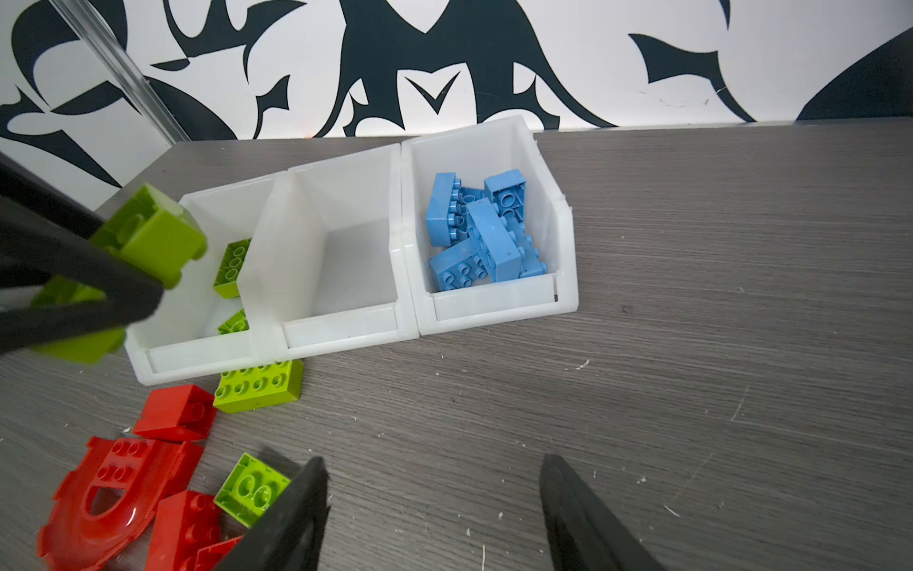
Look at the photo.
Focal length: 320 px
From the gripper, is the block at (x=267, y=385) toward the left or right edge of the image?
Left.
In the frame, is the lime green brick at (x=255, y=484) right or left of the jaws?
Left.
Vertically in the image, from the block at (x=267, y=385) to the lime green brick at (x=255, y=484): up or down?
Down.
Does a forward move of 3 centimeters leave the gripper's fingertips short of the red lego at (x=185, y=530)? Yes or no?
Yes.
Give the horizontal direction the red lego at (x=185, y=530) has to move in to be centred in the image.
Right.
